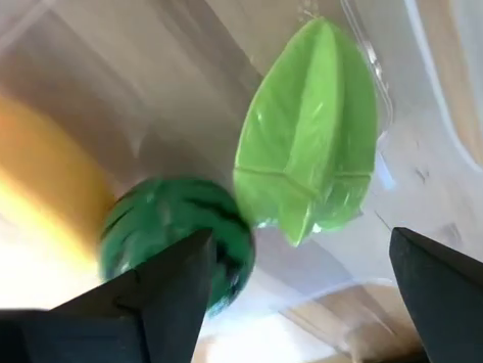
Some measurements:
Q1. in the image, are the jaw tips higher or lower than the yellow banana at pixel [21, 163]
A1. lower

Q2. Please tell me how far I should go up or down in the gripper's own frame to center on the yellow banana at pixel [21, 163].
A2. up by 26 millimeters

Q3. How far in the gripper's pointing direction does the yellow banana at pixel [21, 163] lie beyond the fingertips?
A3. 8 millimeters

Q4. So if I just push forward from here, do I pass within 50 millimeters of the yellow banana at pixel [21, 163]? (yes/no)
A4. no

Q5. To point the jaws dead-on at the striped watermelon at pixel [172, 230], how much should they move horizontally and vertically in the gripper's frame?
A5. left by 47 millimeters, up by 3 millimeters

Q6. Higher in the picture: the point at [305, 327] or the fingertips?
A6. the fingertips

